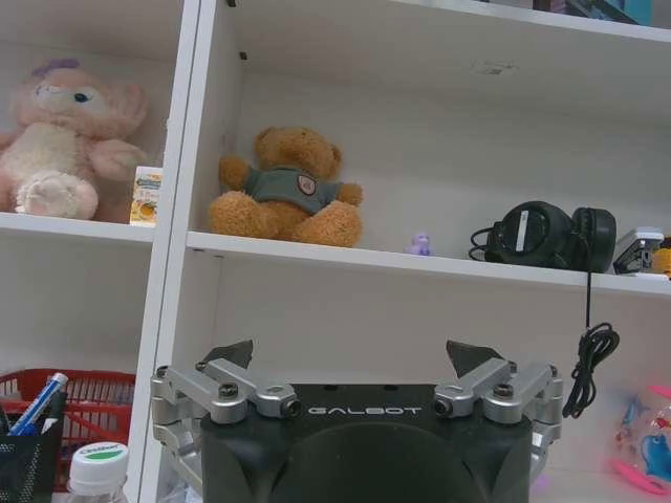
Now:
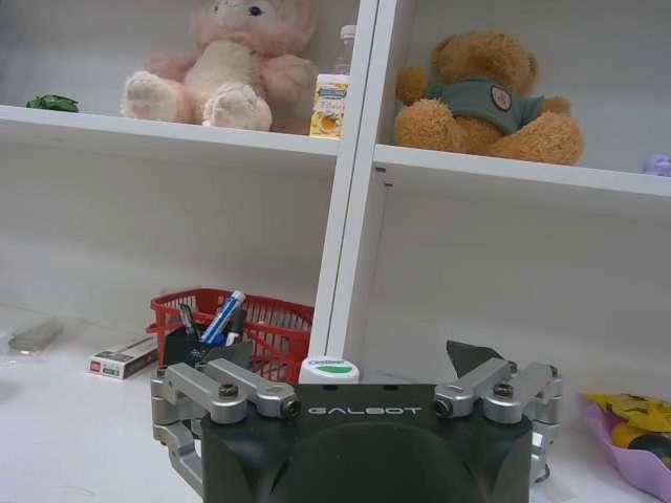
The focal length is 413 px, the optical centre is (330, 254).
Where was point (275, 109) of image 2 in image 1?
[101, 190]
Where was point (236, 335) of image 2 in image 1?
[54, 421]
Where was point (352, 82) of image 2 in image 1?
[166, 174]
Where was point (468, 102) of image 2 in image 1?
[278, 188]
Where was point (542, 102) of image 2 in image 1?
[341, 187]
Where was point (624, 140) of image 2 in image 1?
[411, 214]
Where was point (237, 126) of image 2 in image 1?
[53, 212]
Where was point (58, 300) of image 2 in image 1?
out of view
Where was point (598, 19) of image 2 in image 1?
[383, 121]
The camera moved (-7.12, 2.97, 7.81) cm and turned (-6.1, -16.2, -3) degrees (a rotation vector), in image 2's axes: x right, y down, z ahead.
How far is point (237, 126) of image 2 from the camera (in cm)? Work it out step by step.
In image 1: (53, 212)
Lens distortion: small
With the camera's turn undone = (53, 212) rotated by (6.1, 16.2, 3) degrees = (199, 165)
Parallax in y = 165 − 126 = 39 px
Pixels from centre = 165 − 254 = -89 px
Depth = (focal length × move down − pixels from centre × move ahead) ÷ parallax = (413 × 2.97 − (-89) × 7.81) ÷ 39 = (1226.61 − (-695.09)) ÷ 39 = 1921.7 ÷ 39 = 49.3 cm
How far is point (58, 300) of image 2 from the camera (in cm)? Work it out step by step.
In image 1: out of view, so can't triangulate
Depth ≈ 79.4 cm
